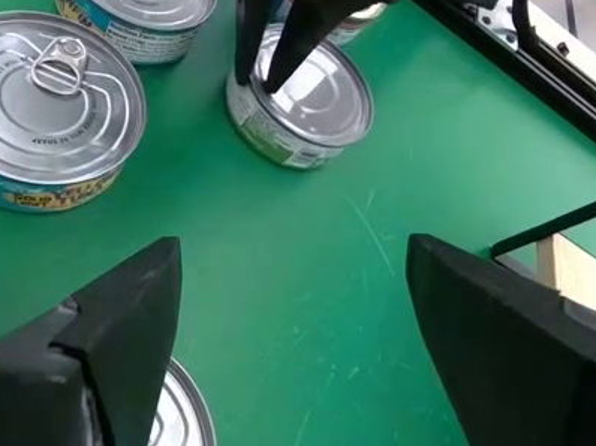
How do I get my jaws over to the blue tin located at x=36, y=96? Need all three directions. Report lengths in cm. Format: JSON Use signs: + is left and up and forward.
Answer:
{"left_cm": 9.7, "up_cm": 1.6, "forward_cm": 10.6}
